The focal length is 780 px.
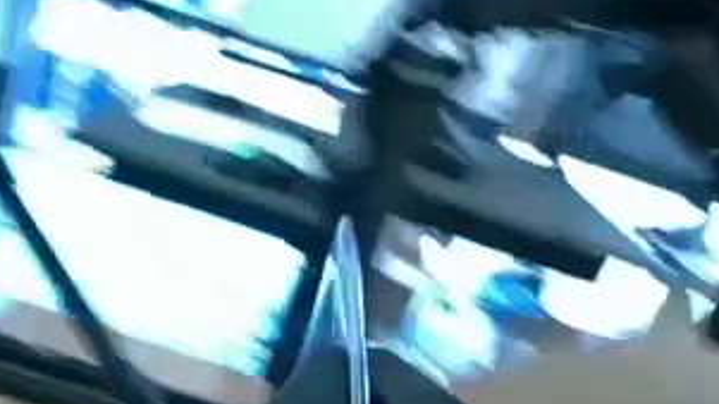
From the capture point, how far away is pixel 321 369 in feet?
0.310

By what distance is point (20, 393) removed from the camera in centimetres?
67.8

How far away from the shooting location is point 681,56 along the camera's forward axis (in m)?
0.403

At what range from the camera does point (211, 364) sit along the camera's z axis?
2.638 ft
